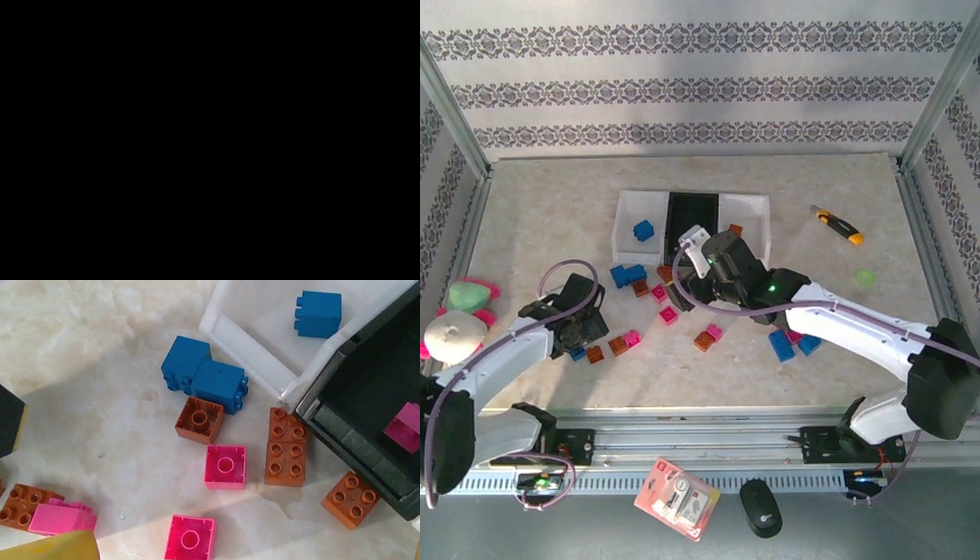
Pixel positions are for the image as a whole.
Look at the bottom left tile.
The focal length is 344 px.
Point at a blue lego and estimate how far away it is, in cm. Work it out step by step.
Pixel: (317, 312)
Endpoints: (295, 312), (340, 317)
Size in pixels = sqrt((340 - 295)^2 + (317 - 312)^2) = 45 px
Real size ≈ 4.3 cm
Distance = focal length * real size / size in pixels = 344 * 4.3 / 45 = 32.9 cm
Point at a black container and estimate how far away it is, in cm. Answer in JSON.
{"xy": [352, 435], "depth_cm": 26.0}
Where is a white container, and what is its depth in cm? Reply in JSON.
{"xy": [240, 298], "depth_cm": 31.8}
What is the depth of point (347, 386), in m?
0.32
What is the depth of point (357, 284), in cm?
36.4
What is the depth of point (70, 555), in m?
0.08
